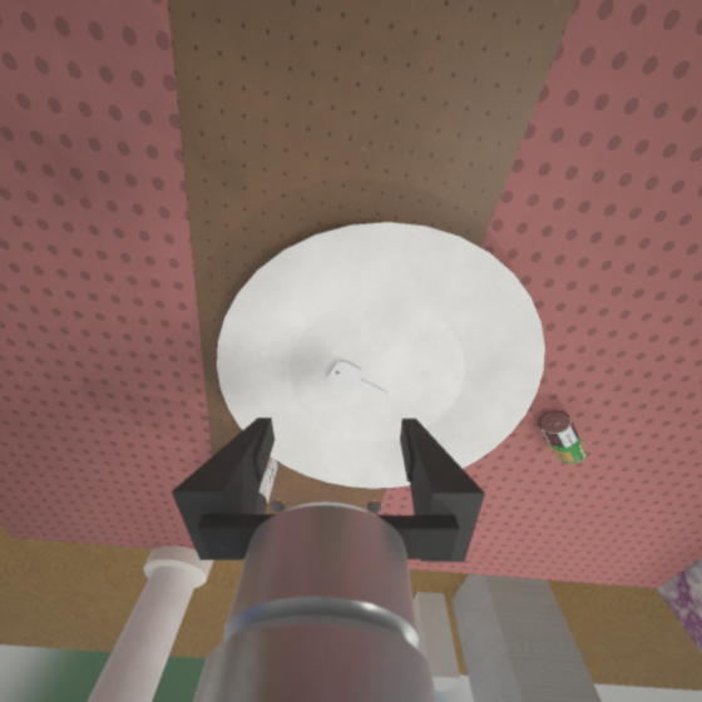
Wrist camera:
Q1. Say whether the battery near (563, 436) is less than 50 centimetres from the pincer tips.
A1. yep

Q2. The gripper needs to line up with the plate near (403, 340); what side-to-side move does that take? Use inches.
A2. About 2.0 inches to the right, I think.

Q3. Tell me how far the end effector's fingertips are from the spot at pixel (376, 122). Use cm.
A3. 18.0 centimetres in a straight line.

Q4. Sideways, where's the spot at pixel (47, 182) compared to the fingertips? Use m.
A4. That's 0.192 metres to the left.

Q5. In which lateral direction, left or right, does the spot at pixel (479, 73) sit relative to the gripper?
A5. Right, as far as I can tell.

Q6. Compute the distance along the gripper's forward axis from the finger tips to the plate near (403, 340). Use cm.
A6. 9.3 centimetres in the pointing direction.

